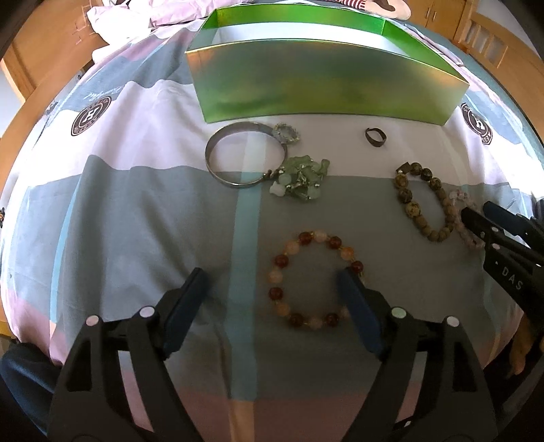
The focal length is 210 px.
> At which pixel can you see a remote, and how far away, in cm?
I can't find the remote in this picture.
> Looking at this photo, what's the depth of the point at 315,356 in cm? Tell me briefly.
9.6 centimetres, roughly.
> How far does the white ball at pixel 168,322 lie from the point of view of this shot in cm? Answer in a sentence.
This image doesn't seem to have a white ball in it.
